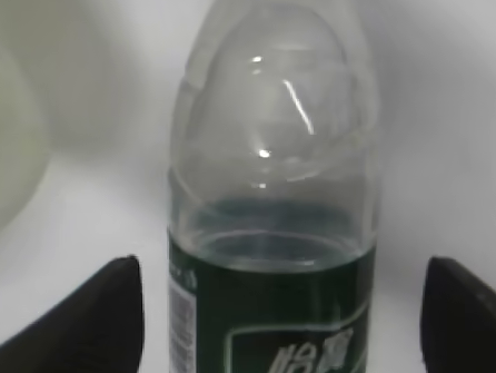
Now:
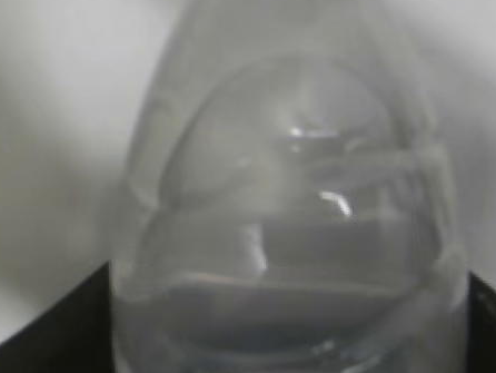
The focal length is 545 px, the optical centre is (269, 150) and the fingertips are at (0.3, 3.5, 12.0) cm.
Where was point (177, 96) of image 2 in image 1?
[218, 25]
